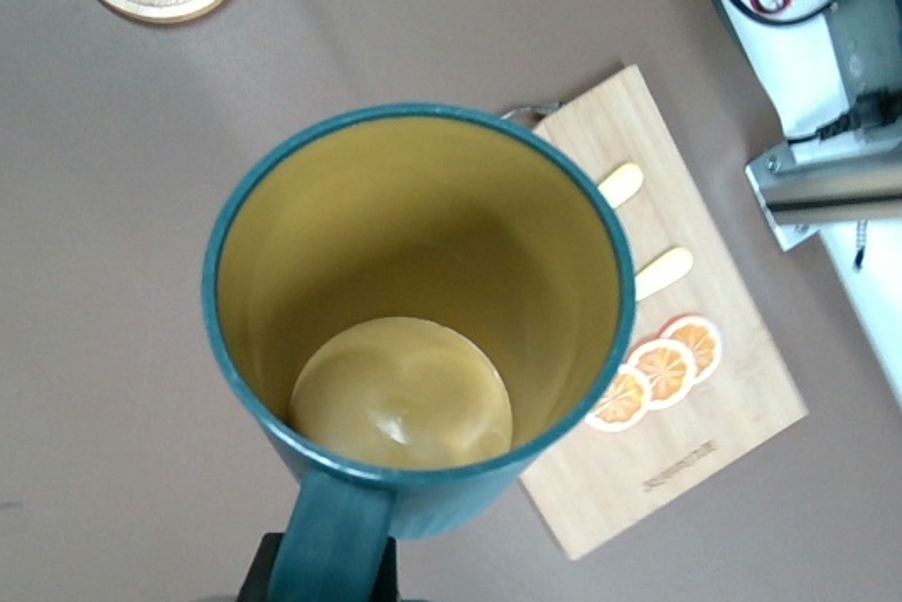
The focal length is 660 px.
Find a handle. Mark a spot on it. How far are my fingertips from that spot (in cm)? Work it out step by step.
Where the fingertips would meet: pixel (326, 598), depth: about 16.4 cm
Handle: pixel (331, 553), depth: about 11.8 cm
Ahead = object depth - fingertip depth = 11.8 - 16.4 = -4.6 cm
Right of the fingertips: about 0.4 cm
Down from the fingertips: about -2.6 cm
Distance = sqrt(ahead^2 + right^2 + down^2) = sqrt((-4.6)^2 + 0.4^2 + (-2.6)^2) = 5.3 cm
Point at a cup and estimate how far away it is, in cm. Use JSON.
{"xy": [432, 213], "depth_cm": 16.5}
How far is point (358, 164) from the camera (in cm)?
14.9
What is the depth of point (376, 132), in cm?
14.2
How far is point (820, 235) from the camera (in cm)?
54.6
